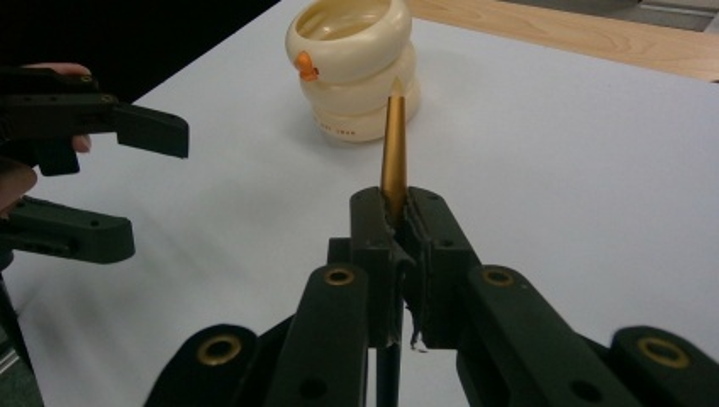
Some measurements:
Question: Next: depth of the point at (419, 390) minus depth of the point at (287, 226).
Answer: -92 mm

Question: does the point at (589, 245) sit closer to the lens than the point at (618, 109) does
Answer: yes

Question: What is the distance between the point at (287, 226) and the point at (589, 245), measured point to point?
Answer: 216 mm

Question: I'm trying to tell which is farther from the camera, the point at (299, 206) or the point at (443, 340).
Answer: the point at (299, 206)

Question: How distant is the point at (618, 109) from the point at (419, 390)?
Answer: 264 mm

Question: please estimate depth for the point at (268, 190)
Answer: 329 mm

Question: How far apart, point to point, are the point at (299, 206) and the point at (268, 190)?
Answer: 38 mm

